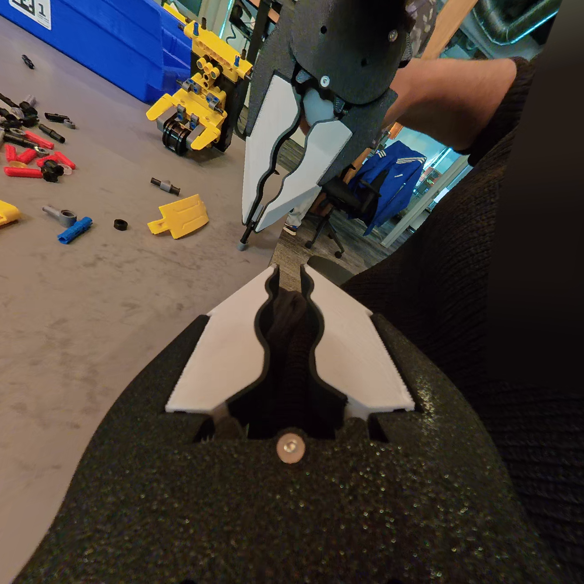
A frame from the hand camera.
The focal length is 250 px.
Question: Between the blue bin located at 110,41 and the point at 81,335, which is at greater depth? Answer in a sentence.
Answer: Between the blue bin located at 110,41 and the point at 81,335, the more distant from the lens is the blue bin located at 110,41.

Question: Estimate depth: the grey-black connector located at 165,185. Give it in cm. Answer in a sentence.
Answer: From the viewpoint of this photo, the grey-black connector located at 165,185 is 22cm away.

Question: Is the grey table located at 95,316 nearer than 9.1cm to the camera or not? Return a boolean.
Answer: False

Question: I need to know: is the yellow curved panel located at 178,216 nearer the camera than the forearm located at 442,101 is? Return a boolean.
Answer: True

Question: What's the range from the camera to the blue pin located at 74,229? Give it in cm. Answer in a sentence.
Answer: Looking through the camera, the blue pin located at 74,229 is about 14cm away.

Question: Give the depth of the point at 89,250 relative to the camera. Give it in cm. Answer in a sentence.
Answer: Along the camera's viewing axis, the point at 89,250 is 14cm out.

